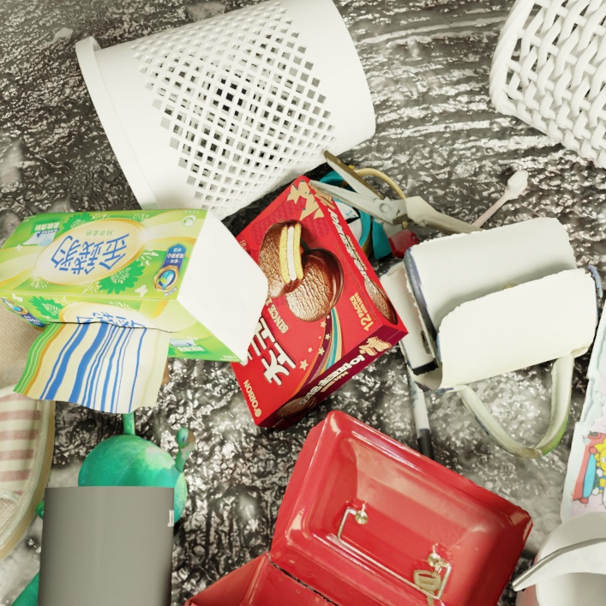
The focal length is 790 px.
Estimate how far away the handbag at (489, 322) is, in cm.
59.4
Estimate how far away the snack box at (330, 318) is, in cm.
62.9
